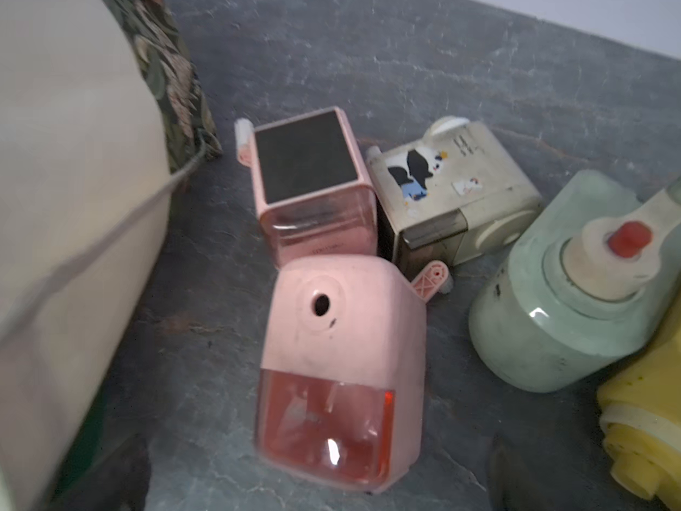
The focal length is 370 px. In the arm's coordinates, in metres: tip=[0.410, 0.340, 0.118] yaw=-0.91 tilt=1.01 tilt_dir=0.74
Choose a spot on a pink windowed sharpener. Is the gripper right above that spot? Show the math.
Pink windowed sharpener: at (313, 187)
Spot straight below the gripper: (326, 466)
Gap right in the image ≈ -0.003 m
Gap up in the image ≈ 0.101 m
Image right, in the arm's axes = (cos(yaw), sin(yaw)) = (cos(-0.91), sin(-0.91)) = (0.614, -0.790)
Image up, in the arm's axes = (-sin(yaw), cos(yaw)) = (0.790, 0.614)
Move = gap right × image right + gap up × image up = -0.003 × (0.614, -0.790) + 0.101 × (0.790, 0.614) = (0.078, 0.064) m
New position = tip + move = (0.410, 0.340) + (0.078, 0.064) = (0.488, 0.404) m
Length of the move = √(0.078² + 0.064²) = 0.101 m
Lined up (within 0.02 m)? 0.101 ≥ 0.02, so no
